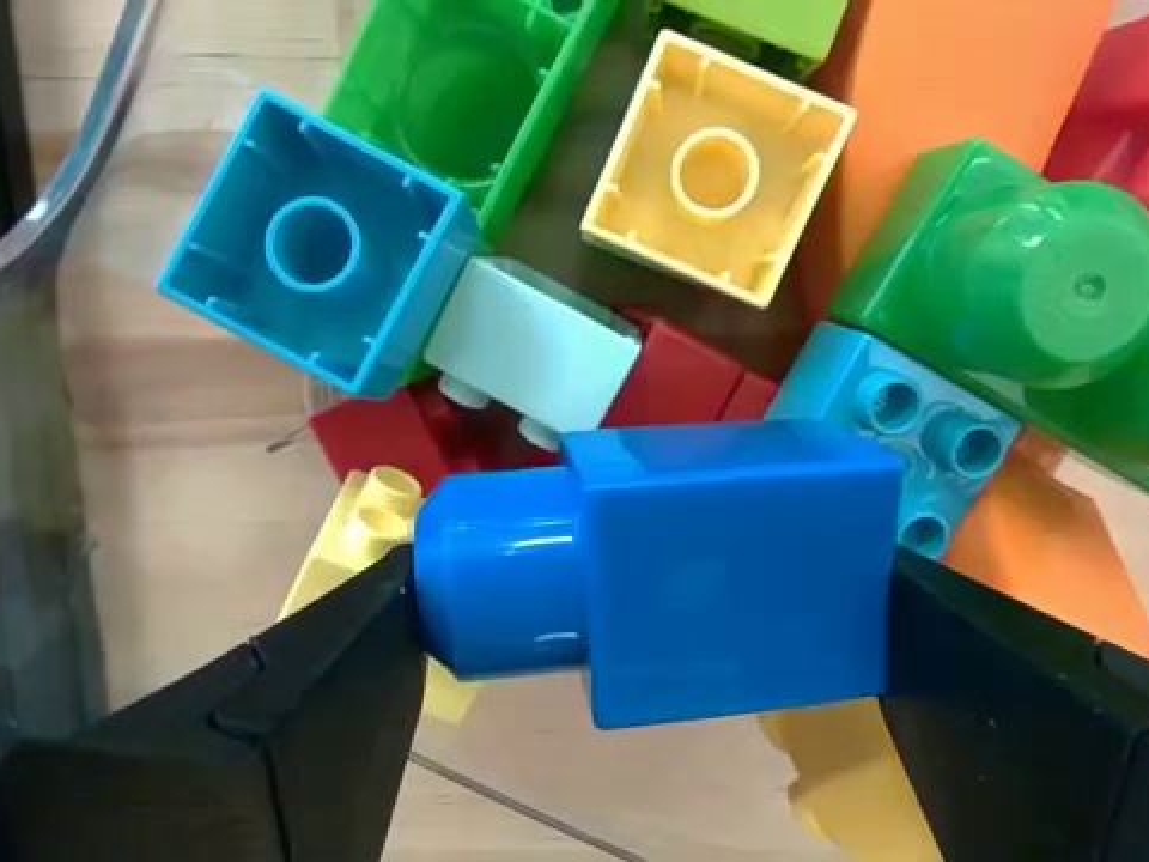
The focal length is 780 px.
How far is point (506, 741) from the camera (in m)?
0.196
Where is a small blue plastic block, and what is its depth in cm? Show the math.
Pixel: (855, 386)
Edge pixels: (787, 378), (978, 493)
Apparent size = √((978 − 787)² + (493 − 378)²) = 223 px
True size ≈ 3.5 cm
Depth = focal length × true size ÷ apparent size = 780 × 3.5 ÷ 223 = 12.2 cm
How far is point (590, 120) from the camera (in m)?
0.163
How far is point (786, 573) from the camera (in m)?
0.090
